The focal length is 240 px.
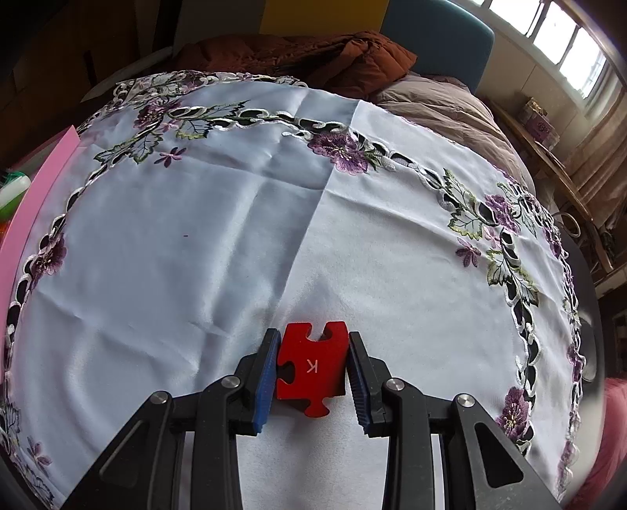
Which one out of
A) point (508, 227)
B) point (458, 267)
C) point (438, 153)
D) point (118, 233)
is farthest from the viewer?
point (438, 153)

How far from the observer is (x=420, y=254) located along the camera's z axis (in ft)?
0.54

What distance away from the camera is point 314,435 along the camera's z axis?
0.331 ft

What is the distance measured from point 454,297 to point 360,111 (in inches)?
9.28

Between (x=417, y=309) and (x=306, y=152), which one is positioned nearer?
(x=417, y=309)

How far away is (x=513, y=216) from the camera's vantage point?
22.2 centimetres

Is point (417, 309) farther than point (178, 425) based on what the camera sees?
Yes

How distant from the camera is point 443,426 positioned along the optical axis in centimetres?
6.3

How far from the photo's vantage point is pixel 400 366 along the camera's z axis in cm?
12.5

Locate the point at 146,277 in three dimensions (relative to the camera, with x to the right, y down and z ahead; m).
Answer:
(-0.098, 0.002, 0.118)

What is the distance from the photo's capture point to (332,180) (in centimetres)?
17.7

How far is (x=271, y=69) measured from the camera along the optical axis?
0.37 meters

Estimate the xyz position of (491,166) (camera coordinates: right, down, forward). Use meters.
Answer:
(0.278, -0.167, 0.267)

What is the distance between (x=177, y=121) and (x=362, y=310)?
25.4cm

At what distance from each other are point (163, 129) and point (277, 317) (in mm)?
220

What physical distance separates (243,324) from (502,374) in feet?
0.62

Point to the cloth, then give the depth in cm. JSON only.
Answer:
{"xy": [243, 243], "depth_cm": 14.0}

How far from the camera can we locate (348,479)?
9.1 cm
